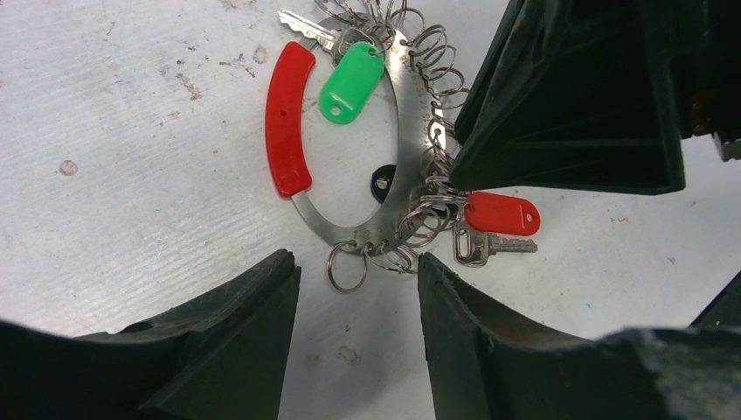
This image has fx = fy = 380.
* **the green key @ (x=348, y=87) approach depth from the fingertips:** 9.3 centimeters
* **left/right shift for the green key @ (x=348, y=87):** 0.6 centimeters left
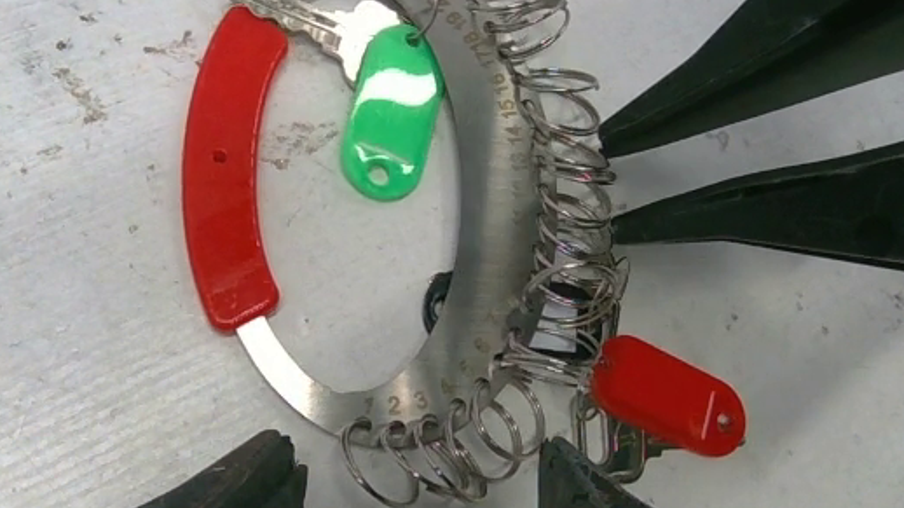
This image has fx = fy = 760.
* **the green key @ (x=397, y=100) approach depth from the fingertips:** 9.5 centimeters
* **left/right shift for the green key @ (x=397, y=100):** 0.7 centimeters left
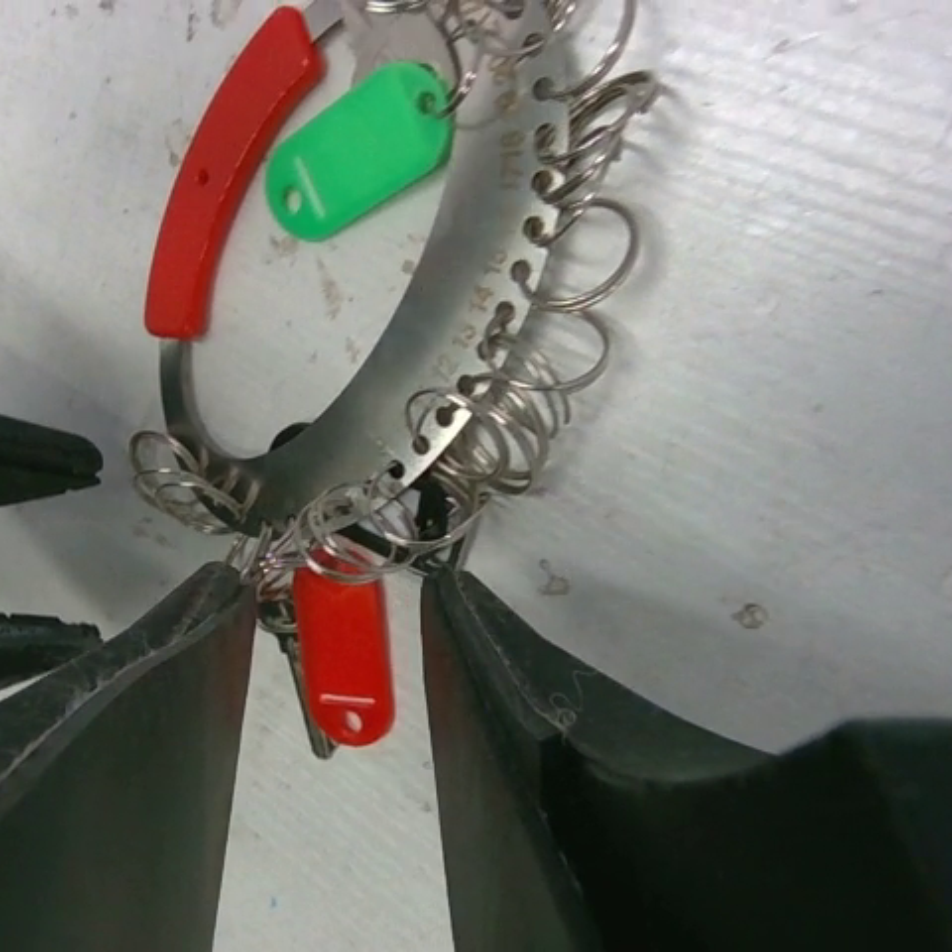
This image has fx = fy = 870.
* **the red-headed key @ (x=342, y=639) approach depth from the fingertips:** 1.8 centimeters
* **left/right shift for the green key @ (x=365, y=149):** 0.6 centimeters right
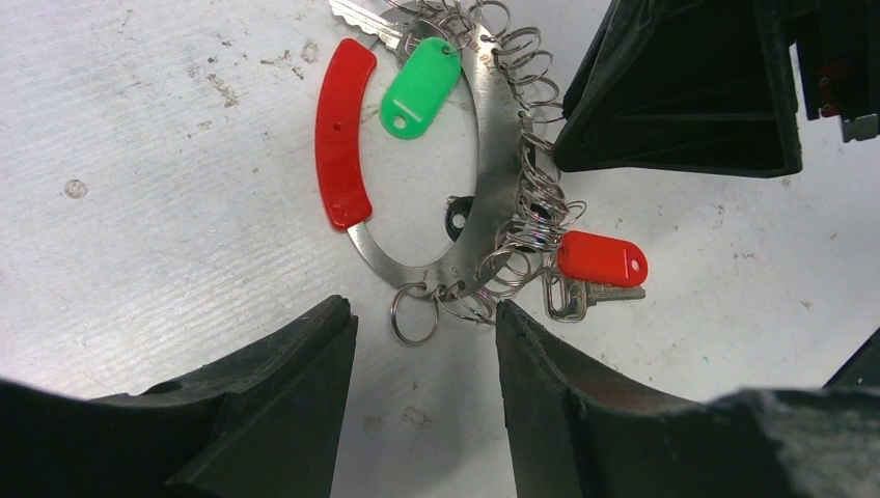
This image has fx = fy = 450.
* **the red key @ (x=603, y=259) approach depth from the fingertips:** 4.4 centimeters
* **left/right shift for the red key @ (x=603, y=259):** 7.8 centimeters right
